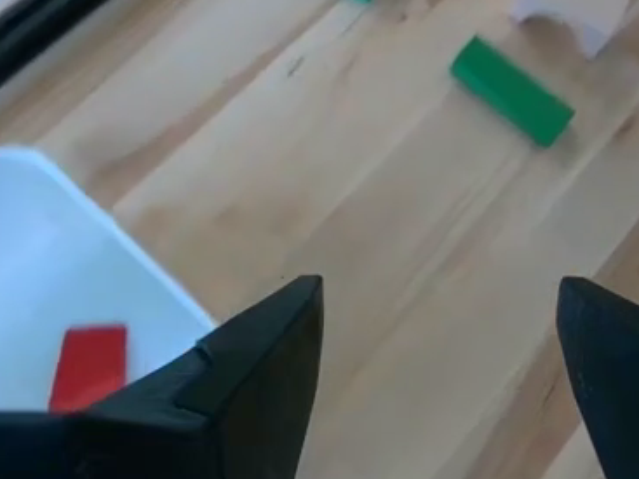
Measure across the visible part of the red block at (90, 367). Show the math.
Physical span ~ 3.3 cm
Opposite edges: (56, 367), (125, 369)
Apparent span = sqrt((125 - 56)**2 + (369 - 367)**2) = 69 px
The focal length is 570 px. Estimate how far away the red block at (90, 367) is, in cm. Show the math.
Depth = focal length * physical span / apparent span = 570 * 3.3 / 69 = 27.3 cm
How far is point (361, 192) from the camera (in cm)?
32.3
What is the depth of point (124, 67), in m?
0.325
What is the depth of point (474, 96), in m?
0.343
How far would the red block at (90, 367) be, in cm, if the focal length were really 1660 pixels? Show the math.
Depth = focal length * physical span / apparent span = 1660 * 3.3 / 69 = 79.4 cm
